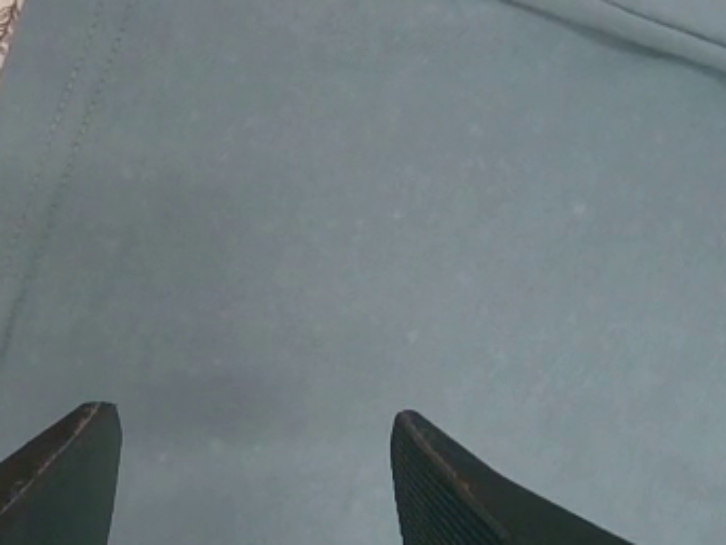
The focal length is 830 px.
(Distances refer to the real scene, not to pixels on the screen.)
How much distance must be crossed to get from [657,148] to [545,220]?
0.033 metres

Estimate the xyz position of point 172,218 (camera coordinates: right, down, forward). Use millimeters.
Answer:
(-47, -13, 199)

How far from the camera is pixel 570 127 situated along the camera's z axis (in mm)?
214

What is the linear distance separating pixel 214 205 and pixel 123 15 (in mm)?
49

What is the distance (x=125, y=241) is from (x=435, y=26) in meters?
0.091

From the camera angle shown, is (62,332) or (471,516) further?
(62,332)

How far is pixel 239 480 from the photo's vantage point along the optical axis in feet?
0.684

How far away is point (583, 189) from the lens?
8.49 inches

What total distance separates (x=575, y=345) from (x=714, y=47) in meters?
0.079

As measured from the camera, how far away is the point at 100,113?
0.194m

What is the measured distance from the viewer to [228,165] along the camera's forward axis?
201mm

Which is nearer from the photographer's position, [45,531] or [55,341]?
[45,531]

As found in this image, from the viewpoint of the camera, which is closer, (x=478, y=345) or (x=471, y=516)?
(x=471, y=516)

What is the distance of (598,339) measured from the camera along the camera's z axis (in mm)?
220

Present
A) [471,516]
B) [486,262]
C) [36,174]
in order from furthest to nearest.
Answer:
1. [486,262]
2. [36,174]
3. [471,516]

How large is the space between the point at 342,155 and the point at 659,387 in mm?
102

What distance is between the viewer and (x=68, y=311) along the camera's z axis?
197 mm

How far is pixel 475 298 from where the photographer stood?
21.4 cm

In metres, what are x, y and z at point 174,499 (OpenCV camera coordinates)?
(-0.048, 0.058, 0.206)

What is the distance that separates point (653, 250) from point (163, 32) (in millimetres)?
133

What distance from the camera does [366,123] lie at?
0.205m

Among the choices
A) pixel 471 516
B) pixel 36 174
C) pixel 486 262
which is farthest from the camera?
pixel 486 262

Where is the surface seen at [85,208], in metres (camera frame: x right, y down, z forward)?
(-0.067, -0.016, 0.195)
